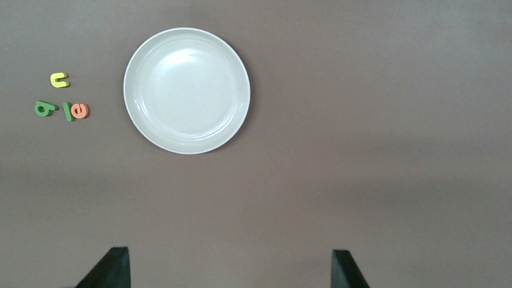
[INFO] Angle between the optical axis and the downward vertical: 13°
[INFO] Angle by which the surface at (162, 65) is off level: 2°
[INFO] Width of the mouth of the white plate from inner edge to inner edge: 18.8 cm
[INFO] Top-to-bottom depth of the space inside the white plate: 1.9 cm
